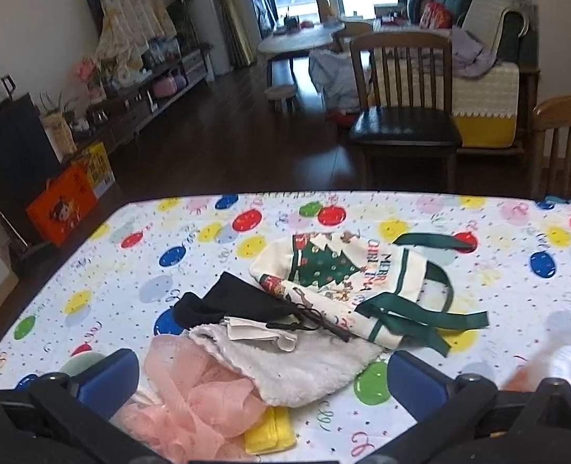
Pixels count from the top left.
The spot at pixel column 412, row 111: more than 3m from the lens or not?
(A) No
(B) Yes
(A) No
Estimate depth: the spot at pixel column 178, row 80.
(A) 3.7m
(B) 2.4m
(C) 5.7m
(A) 3.7m
Given 1m, is the spot at pixel column 255, row 123 nearer the camera than that?
(A) No
(B) Yes
(A) No
Pick the farther one: the spot at pixel column 356, row 146 or the spot at pixel column 160, row 300.
(A) the spot at pixel column 356, row 146
(B) the spot at pixel column 160, row 300
(A) the spot at pixel column 356, row 146
how far is it the spot at pixel column 412, row 111 to the spot at pixel column 160, row 300
(A) 1.0m
(B) 1.5m
(B) 1.5m
Which object has the greater depth, the spot at pixel column 482, row 120 or the spot at pixel column 259, row 383?
(A) the spot at pixel column 259, row 383
(B) the spot at pixel column 482, row 120
(B) the spot at pixel column 482, row 120
